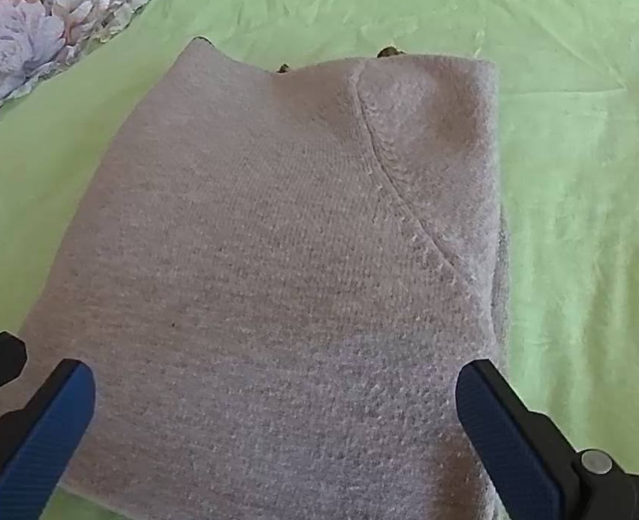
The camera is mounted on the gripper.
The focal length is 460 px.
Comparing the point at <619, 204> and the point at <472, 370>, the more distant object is the point at <619, 204>.
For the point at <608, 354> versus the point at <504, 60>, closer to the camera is the point at <608, 354>.
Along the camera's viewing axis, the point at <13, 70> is 0.440 metres out.
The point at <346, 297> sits 0.162 metres from the camera.
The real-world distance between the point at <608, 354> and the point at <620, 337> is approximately 0.012 metres.
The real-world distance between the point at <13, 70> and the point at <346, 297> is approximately 0.534 metres.
